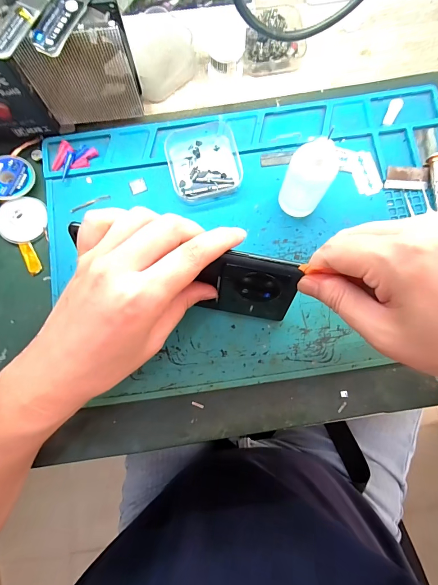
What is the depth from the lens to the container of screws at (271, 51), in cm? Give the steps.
Edge pixels: (275, 5), (275, 74)
True size parallel to the image plane ≈ 6.7 cm
Apparent size = 74 − 5 = 69 px
Focal length ≈ 300 px
Depth = focal length × true size ÷ apparent size = 300 × 6.7 ÷ 69 = 29.1 cm
